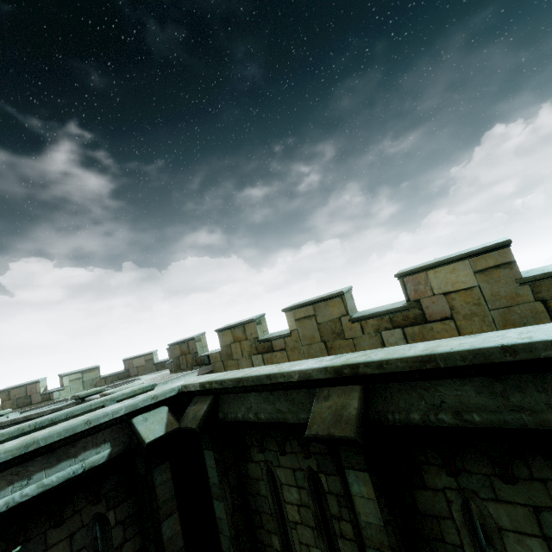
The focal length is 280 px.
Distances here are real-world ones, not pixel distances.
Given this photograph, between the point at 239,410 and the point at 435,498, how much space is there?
327cm

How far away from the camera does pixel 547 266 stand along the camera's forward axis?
551 cm

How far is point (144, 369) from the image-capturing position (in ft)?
65.4

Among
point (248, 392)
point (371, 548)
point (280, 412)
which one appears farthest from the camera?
point (248, 392)

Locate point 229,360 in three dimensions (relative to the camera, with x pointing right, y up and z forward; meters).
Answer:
(-1.85, -3.40, 11.05)

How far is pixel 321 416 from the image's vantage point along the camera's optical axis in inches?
143

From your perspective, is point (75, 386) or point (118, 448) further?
point (75, 386)

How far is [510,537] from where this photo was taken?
117 inches

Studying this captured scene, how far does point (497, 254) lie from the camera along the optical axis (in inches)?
224

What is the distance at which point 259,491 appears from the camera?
5305 mm

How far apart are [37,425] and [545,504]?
947 centimetres

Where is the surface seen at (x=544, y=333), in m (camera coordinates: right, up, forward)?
(2.62, -0.56, 2.69)

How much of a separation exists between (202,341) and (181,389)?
660cm

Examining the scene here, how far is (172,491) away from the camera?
17.8 ft

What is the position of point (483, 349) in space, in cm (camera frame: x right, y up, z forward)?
(208, -74, 277)

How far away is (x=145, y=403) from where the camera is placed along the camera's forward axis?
5.63 meters

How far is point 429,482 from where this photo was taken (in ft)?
11.3

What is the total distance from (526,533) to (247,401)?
154 inches

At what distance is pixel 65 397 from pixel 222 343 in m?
13.5

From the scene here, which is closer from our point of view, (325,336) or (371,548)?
(371,548)

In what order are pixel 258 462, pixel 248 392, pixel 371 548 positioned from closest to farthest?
pixel 371 548
pixel 248 392
pixel 258 462

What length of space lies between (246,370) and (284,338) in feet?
11.9

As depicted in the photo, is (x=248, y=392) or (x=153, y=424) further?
(x=153, y=424)
